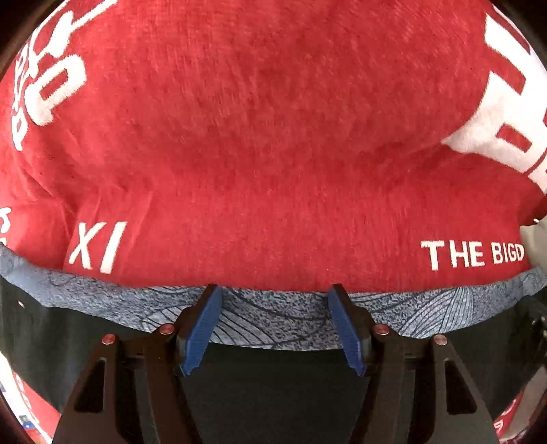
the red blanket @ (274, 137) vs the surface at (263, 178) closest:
the red blanket @ (274, 137)
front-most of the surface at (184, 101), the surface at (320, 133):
the surface at (184, 101)
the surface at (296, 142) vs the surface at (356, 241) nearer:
the surface at (296, 142)
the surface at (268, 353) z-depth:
11.3 cm
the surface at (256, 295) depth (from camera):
12.5 cm
